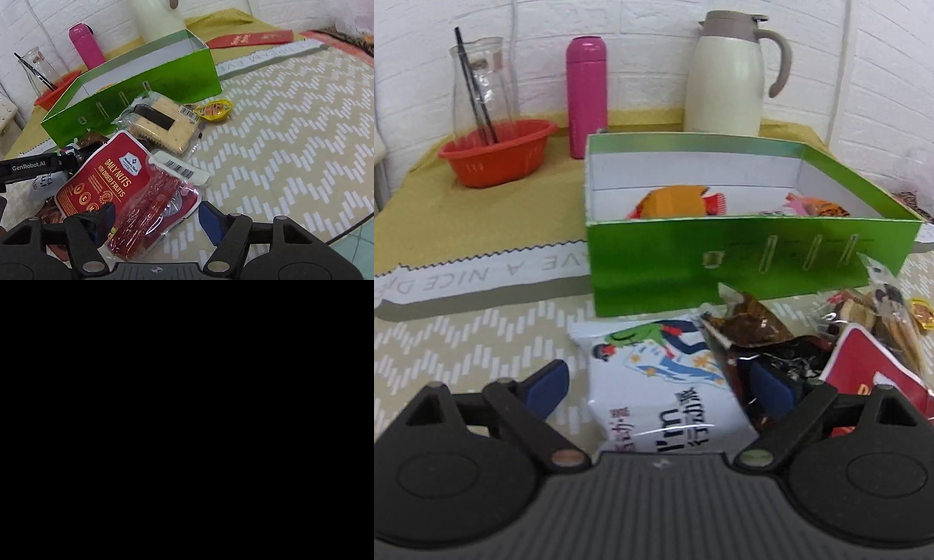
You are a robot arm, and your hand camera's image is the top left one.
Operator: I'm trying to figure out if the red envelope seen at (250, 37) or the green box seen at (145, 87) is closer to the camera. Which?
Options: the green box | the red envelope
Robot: the green box
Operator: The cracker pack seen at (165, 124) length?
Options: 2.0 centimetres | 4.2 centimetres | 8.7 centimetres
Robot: 8.7 centimetres
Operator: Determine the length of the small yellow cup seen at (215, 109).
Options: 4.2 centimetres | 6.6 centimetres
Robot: 4.2 centimetres
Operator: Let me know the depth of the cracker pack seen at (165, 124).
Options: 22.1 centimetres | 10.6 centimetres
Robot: 22.1 centimetres
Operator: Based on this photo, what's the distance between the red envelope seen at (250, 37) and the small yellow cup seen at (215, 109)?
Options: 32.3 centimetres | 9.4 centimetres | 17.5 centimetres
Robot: 32.3 centimetres
